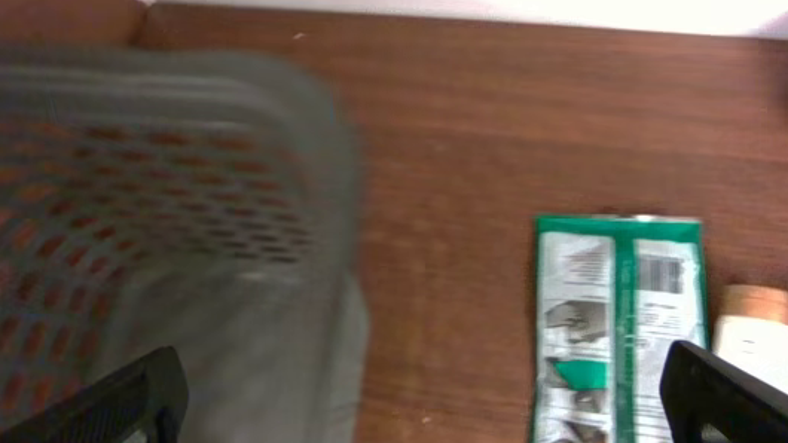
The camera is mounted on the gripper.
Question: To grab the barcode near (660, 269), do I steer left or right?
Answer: right

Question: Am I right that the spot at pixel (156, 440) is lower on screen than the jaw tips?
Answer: yes

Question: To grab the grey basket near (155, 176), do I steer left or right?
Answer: left

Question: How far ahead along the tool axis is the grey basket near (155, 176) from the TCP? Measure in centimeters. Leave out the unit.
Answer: 19.8

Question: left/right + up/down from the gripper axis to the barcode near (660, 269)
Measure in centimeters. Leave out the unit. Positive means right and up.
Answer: [20.1, -16.3]

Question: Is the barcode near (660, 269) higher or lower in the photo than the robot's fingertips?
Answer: higher

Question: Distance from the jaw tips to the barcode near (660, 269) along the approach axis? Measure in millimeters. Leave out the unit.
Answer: 276

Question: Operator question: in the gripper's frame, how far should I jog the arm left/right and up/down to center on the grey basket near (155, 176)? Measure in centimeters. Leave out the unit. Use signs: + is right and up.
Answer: [-16.5, -4.2]

